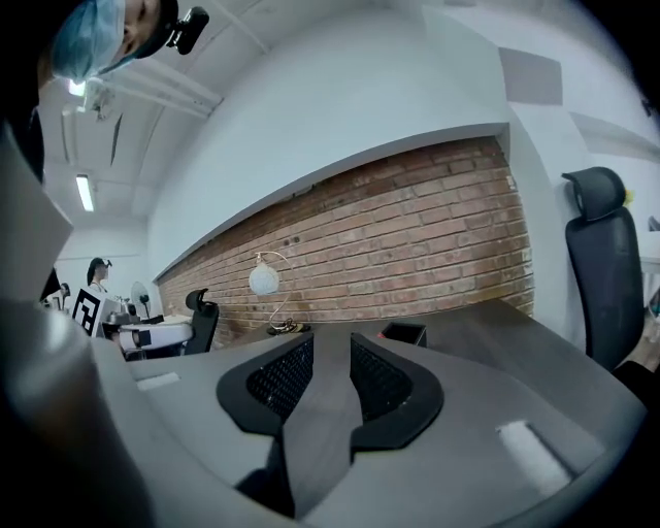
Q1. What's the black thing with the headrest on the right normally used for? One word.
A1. Sitting

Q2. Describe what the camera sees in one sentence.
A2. A fisheye view of an office with black gripper jaws over a dark grey desk, a brick wall panel behind it, office chairs, and a person in a face mask leaning in at the top left.

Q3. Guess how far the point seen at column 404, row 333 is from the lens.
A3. 30.6 cm

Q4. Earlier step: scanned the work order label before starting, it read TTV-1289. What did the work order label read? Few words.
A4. It read TTV-1289

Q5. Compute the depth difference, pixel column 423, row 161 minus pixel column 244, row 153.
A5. -22.1 cm

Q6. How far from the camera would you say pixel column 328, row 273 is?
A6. 72.9 cm

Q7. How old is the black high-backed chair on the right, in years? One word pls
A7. Unknown

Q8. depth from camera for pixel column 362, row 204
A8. 64.3 cm

